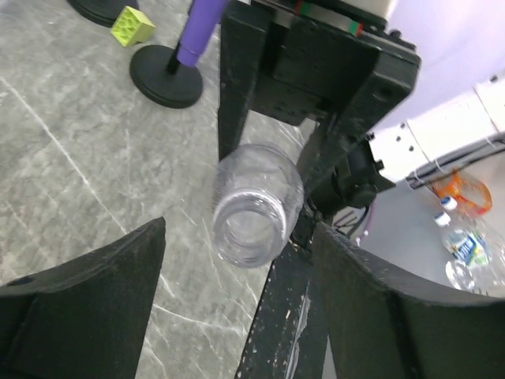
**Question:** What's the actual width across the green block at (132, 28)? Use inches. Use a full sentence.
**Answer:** The physical width of the green block at (132, 28) comes out to 2.2 inches.

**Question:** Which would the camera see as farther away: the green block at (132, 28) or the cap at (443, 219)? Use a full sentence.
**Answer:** For the green block at (132, 28) versus the cap at (443, 219), the deeper object is the cap.

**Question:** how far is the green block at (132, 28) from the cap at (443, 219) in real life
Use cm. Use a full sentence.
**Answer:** The actual distance between the cap at (443, 219) and the green block at (132, 28) is close to 72.8 centimeters.

